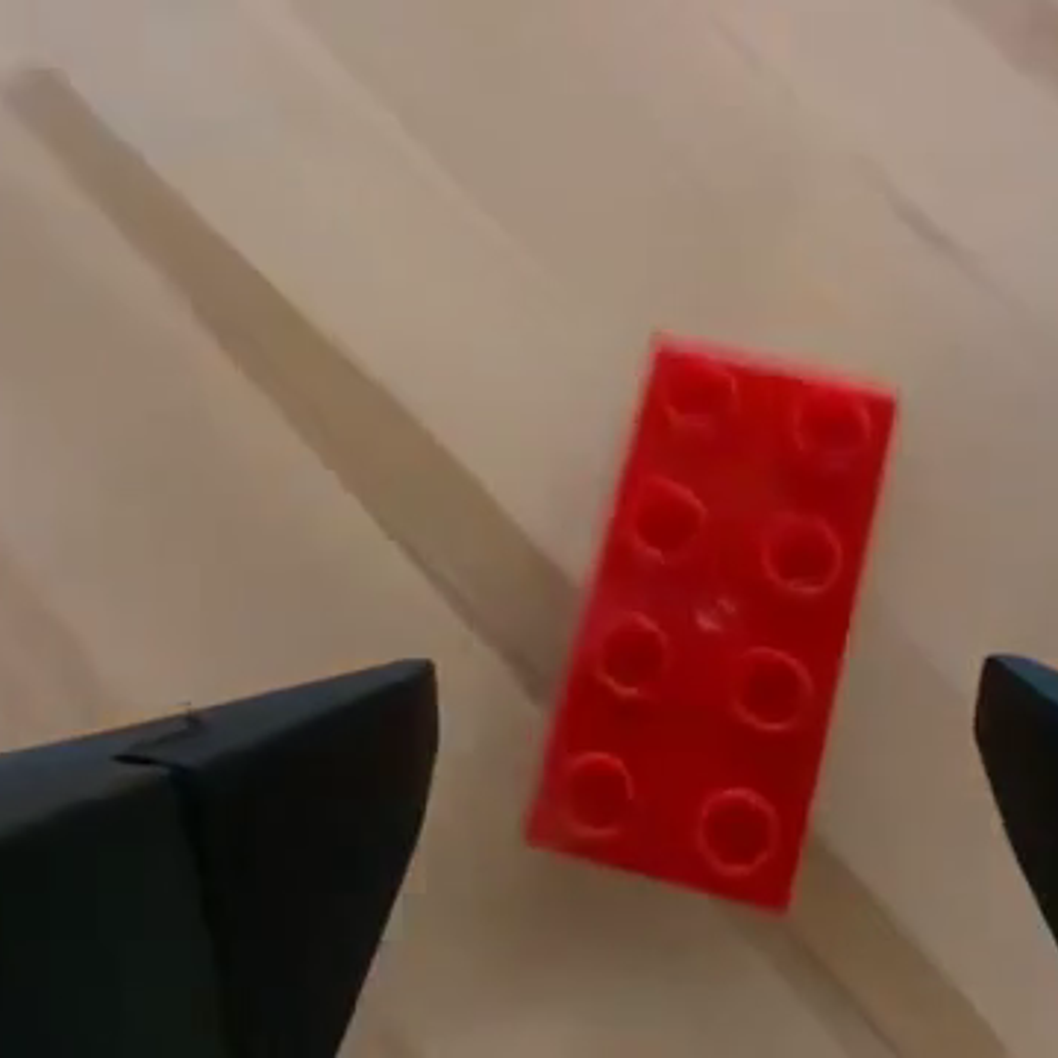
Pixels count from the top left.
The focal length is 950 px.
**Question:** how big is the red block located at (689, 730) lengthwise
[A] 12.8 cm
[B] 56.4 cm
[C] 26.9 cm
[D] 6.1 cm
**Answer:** [D] 6.1 cm

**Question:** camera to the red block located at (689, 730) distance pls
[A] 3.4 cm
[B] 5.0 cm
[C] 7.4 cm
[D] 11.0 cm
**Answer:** [D] 11.0 cm

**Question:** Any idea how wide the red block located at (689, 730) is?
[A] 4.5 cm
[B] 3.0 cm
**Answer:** [B] 3.0 cm

